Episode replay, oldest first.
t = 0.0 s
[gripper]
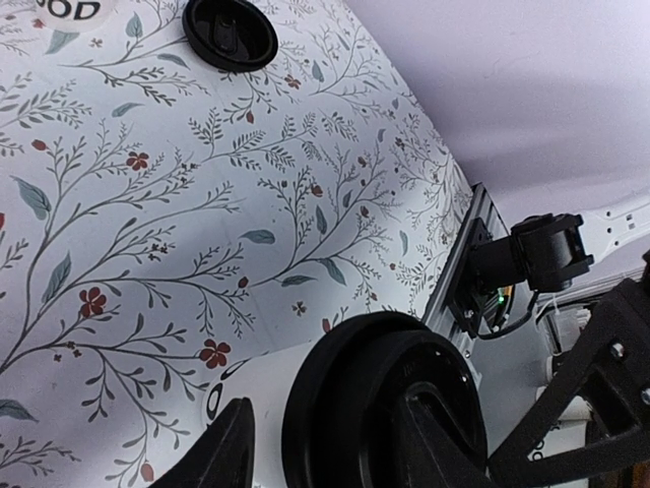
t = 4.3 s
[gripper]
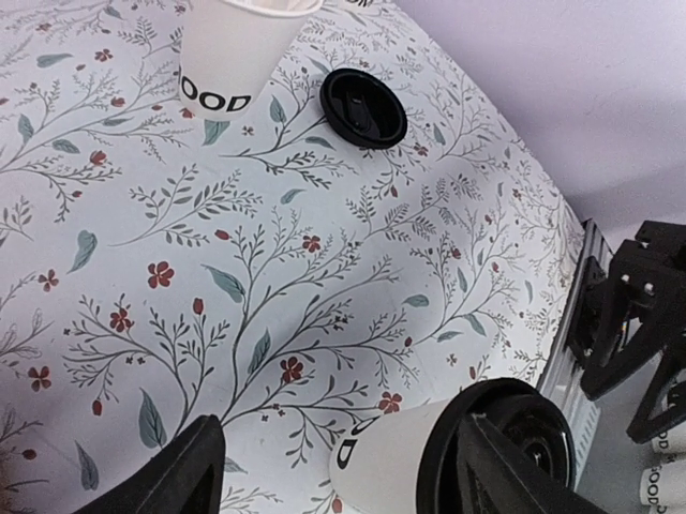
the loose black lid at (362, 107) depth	332 millimetres
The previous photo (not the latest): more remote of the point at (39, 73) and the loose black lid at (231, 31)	the loose black lid at (231, 31)
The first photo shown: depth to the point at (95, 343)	141 millimetres
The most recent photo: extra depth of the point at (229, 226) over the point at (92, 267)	52 millimetres
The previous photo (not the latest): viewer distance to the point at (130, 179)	179 millimetres
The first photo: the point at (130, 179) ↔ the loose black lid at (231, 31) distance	174 millimetres
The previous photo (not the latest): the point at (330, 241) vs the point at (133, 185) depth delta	93 millimetres
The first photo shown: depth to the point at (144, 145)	191 millimetres
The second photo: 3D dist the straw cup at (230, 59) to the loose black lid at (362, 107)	162 millimetres
